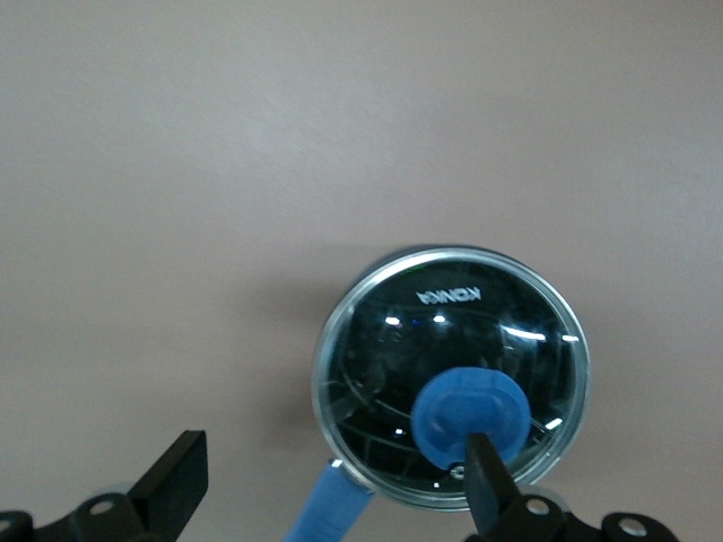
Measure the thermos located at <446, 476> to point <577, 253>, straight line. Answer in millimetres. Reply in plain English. I can't tell, because I don't see any thermos.
Tell me if the blue knob is nearer to the camera than 600 mm. Yes.
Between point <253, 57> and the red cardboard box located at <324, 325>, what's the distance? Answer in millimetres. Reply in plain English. I'd need a view that shows the red cardboard box, and this one doesn't.
